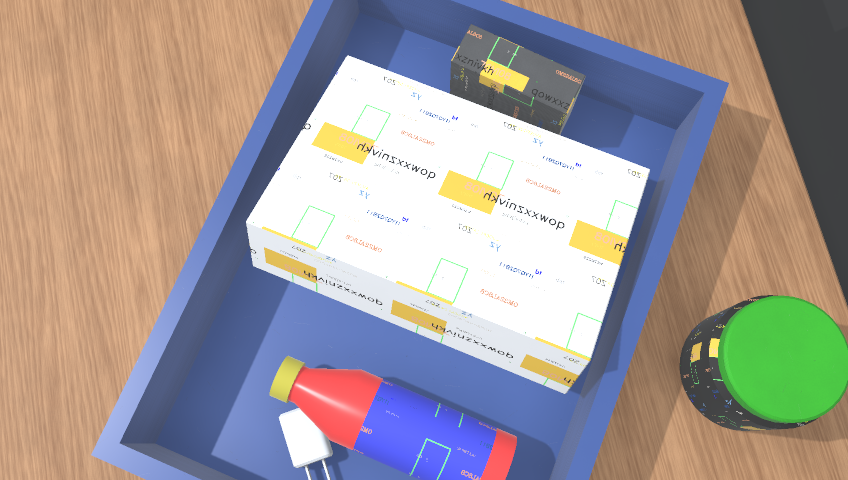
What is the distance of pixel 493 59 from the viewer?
60.2 cm

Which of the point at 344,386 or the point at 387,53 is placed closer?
the point at 344,386

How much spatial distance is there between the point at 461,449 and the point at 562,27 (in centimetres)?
30.6

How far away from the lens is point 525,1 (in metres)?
0.696

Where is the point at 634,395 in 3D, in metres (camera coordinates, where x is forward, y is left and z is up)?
(0.618, -0.155, -0.114)

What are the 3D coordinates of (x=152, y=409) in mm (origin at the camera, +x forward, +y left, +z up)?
(578, 186, -116)

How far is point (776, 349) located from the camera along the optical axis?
20.93 inches

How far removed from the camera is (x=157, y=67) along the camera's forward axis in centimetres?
68.6

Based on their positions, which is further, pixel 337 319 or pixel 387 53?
pixel 387 53

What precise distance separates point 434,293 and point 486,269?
0.039 m

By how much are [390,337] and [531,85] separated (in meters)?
0.211

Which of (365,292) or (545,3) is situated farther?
(545,3)

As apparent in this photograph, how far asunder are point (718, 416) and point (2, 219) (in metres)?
0.556

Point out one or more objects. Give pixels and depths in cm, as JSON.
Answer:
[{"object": "jar", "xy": [765, 364], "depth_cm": 52.9}, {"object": "bottle", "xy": [395, 424], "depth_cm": 55.7}]

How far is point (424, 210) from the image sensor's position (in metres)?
0.560

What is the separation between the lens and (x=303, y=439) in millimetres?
591

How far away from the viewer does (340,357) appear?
24.61 inches

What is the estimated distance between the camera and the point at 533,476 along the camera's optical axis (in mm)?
603
